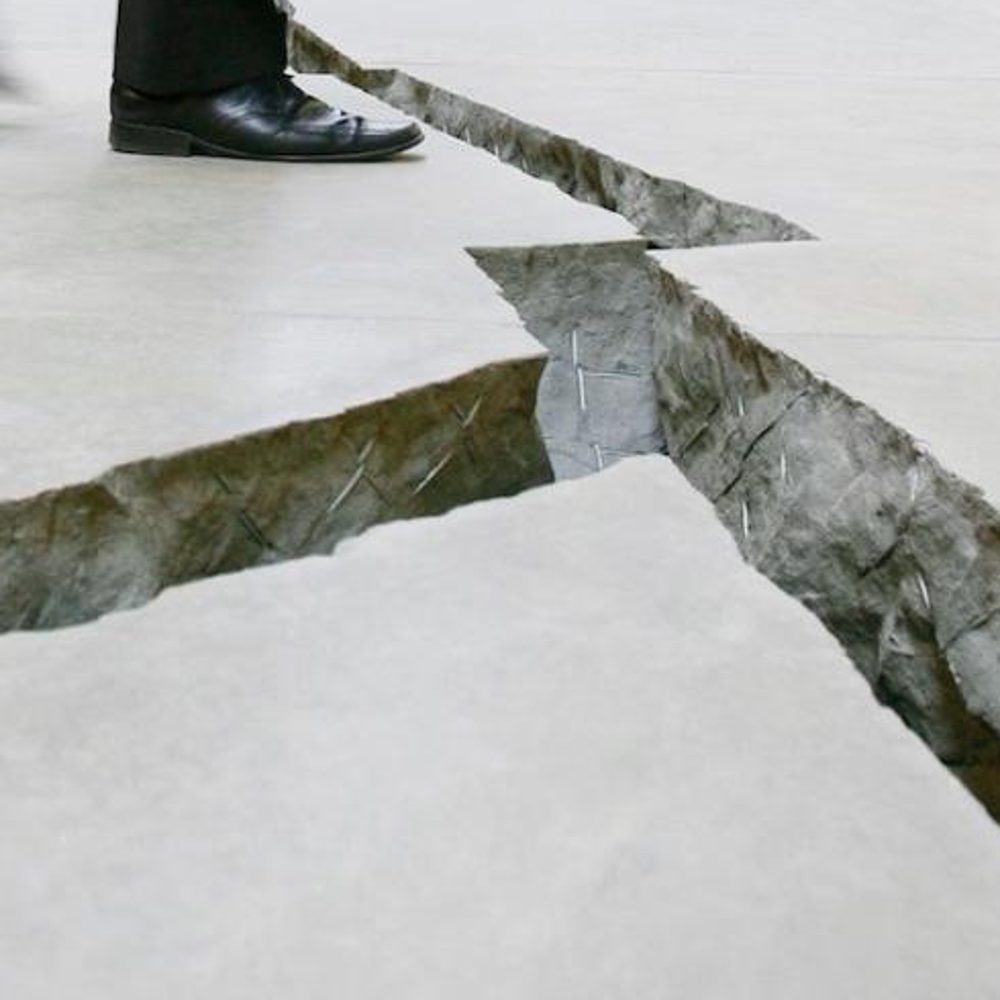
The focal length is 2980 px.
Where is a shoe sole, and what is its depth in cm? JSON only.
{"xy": [196, 147], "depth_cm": 284.3}
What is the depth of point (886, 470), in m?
2.029
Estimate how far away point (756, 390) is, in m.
2.180
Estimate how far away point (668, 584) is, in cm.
185.4
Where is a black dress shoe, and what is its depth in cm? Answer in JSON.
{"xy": [252, 125], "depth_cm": 281.8}
